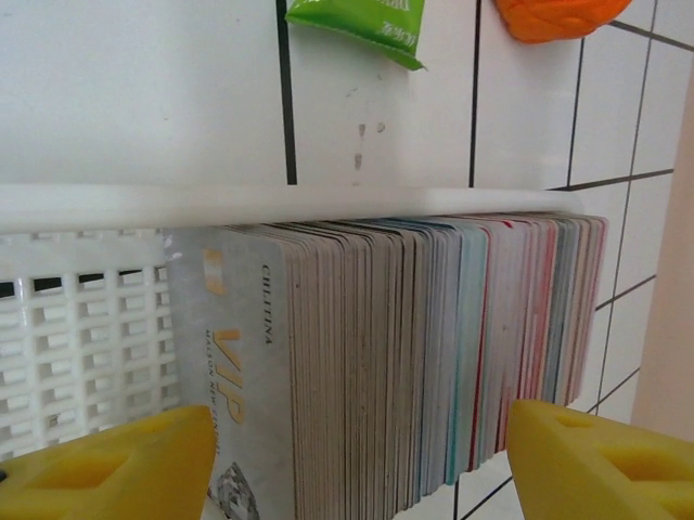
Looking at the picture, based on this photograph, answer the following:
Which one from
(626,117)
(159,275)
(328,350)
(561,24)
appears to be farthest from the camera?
(626,117)

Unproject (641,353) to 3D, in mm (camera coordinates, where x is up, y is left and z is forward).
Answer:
(-91, -300, 432)

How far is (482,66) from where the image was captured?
196 millimetres

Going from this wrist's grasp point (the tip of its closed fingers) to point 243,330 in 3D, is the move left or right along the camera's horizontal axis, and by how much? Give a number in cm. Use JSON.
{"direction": "left", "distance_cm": 2.6}

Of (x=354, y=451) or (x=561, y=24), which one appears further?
(x=561, y=24)

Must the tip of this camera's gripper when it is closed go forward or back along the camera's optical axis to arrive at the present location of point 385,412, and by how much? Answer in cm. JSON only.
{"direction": "forward", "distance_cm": 1.8}

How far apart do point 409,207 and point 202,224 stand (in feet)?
0.200

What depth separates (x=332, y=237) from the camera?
0.096 metres

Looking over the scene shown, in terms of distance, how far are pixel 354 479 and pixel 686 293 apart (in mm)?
458

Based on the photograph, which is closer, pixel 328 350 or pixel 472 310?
pixel 328 350

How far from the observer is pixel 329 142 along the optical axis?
153 mm

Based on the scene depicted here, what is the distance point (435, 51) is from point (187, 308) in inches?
5.54

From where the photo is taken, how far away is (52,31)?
0.100m

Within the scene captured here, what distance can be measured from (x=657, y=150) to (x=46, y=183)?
42.2 centimetres

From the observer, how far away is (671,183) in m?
0.390

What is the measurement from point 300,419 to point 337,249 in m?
0.038

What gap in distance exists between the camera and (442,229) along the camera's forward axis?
11.7 centimetres

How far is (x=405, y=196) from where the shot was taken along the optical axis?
0.410 ft

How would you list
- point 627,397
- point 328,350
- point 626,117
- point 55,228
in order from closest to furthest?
point 55,228
point 328,350
point 626,117
point 627,397

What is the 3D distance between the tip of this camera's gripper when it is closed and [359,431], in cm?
1.5

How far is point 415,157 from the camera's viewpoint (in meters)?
0.181

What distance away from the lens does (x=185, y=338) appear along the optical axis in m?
0.126

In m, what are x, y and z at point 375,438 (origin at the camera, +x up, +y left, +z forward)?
(-0.045, -0.008, 0.110)

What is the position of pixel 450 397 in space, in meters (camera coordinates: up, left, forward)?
(-0.040, -0.031, 0.129)

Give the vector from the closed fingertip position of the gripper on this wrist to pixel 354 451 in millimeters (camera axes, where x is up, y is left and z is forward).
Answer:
(-12, 0, 13)

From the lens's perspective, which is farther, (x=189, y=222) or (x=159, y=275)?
(x=159, y=275)

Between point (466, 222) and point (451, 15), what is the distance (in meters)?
0.104
